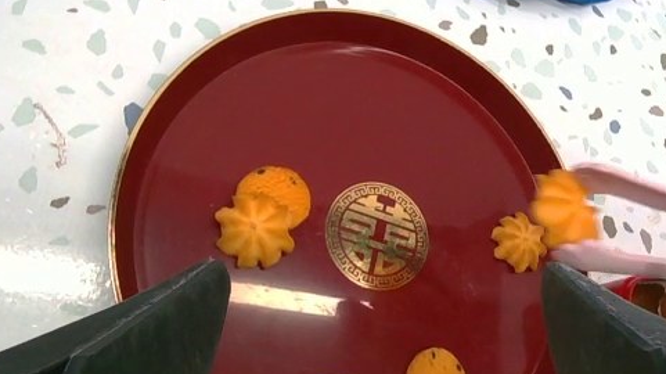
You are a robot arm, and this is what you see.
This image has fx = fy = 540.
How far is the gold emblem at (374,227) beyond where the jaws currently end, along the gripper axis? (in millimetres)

Projected onto the approach axis, the distance from the fingertips to the gold emblem at (374,227) comes to 130 millimetres.

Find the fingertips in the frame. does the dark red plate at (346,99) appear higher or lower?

The dark red plate at (346,99) is higher in the frame.

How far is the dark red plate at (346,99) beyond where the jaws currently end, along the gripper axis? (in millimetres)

Projected onto the approach axis, the distance from the fingertips to the dark red plate at (346,99) comes to 209 millimetres.

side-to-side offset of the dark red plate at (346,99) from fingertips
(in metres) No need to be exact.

Measured left/right from the fingertips, the dark red plate at (346,99) sits 0.04 metres to the left.

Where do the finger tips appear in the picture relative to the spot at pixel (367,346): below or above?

In the picture, the finger tips are above the spot at pixel (367,346).

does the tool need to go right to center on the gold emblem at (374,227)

nope

